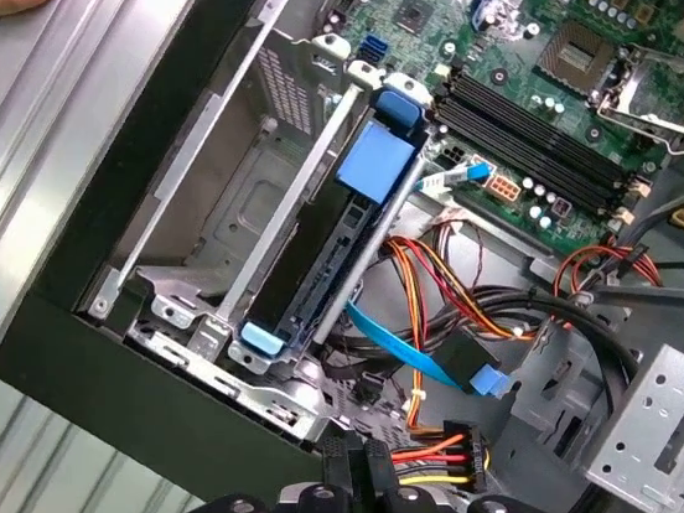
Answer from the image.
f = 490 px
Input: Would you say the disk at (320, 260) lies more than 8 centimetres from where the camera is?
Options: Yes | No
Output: Yes
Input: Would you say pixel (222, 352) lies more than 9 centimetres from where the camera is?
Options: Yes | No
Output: Yes
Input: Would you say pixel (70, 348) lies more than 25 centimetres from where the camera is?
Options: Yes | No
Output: No
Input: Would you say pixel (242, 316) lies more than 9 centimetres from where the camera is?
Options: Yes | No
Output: Yes
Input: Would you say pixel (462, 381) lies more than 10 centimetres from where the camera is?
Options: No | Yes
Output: Yes
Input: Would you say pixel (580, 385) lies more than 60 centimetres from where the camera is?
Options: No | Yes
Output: No
